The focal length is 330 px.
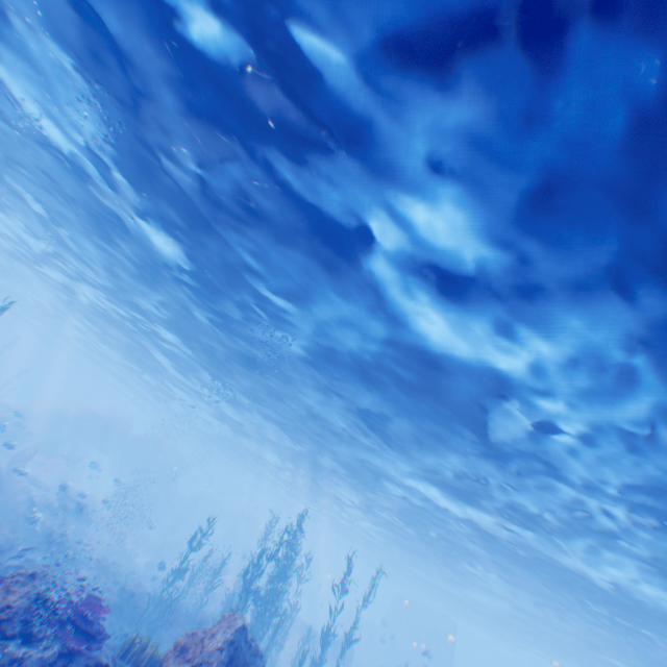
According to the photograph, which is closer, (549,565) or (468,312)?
(468,312)

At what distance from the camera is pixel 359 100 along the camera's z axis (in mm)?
6293

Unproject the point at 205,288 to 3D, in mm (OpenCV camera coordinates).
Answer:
(-5590, -1985, 14602)

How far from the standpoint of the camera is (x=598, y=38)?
14.3ft

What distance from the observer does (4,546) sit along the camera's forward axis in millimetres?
12203

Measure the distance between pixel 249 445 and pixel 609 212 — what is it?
113 ft

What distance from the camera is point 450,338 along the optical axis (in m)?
9.55

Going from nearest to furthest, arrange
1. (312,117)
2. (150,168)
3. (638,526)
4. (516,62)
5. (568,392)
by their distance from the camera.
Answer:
(516,62)
(312,117)
(568,392)
(150,168)
(638,526)

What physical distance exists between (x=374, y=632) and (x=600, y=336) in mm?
51460

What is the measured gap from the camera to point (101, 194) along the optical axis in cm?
1323

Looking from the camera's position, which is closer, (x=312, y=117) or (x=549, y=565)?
(x=312, y=117)

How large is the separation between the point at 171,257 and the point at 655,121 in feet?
48.6

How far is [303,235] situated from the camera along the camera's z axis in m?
9.47

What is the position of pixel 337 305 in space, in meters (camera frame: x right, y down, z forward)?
(0.12, -0.91, 11.02)

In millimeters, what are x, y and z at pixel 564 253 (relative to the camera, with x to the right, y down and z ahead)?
(4475, -1546, 6465)

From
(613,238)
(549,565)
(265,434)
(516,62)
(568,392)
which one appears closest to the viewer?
(516,62)

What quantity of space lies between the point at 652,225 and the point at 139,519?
141 feet

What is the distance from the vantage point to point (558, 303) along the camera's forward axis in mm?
7250

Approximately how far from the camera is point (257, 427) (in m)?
27.6

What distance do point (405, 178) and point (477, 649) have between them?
10122cm

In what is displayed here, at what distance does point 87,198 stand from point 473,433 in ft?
60.1

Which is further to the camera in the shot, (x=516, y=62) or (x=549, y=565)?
(x=549, y=565)

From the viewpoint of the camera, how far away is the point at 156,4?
6.85 m
